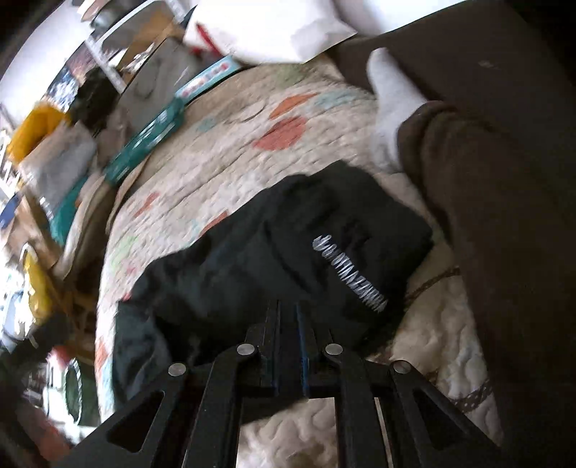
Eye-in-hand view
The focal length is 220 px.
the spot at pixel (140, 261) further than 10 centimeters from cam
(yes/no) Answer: Yes
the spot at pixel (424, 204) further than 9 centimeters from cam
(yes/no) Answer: Yes
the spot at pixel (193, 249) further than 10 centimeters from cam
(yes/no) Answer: Yes
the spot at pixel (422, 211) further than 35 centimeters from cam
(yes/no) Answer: No
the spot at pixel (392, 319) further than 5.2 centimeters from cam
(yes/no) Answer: Yes
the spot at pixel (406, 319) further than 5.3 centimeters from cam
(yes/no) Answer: Yes
